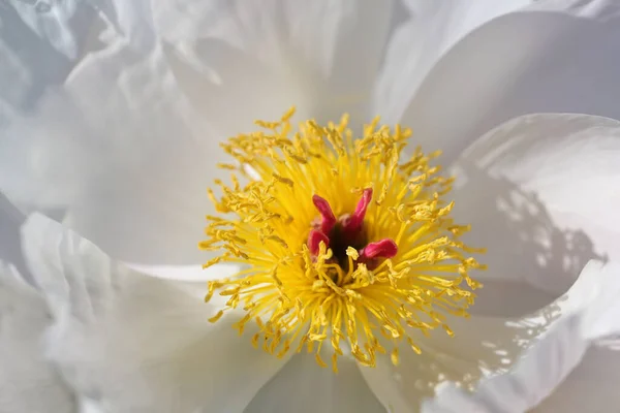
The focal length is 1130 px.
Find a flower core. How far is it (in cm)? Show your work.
Position in the image: (338, 240)
Endpoints: (216, 182), (468, 306)
Span in the image = √((468 − 216)² + (306 − 182)²) = 281 px
Real span ≈ 5.3 cm
Distance = focal length × real span / span in the image = 1130 × 5.3 / 281 = 21.3 cm
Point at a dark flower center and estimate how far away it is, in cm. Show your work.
Position in the image: (348, 234)
Endpoints: (312, 201), (391, 257)
Span in the image = √((391 − 312)² + (257 − 201)²) = 97 px
Real span ≈ 1.8 cm
Distance = focal length × real span / span in the image = 1130 × 1.8 / 97 = 21.0 cm
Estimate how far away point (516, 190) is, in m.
0.22
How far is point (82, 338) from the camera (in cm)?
18.3
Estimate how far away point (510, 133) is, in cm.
21.3
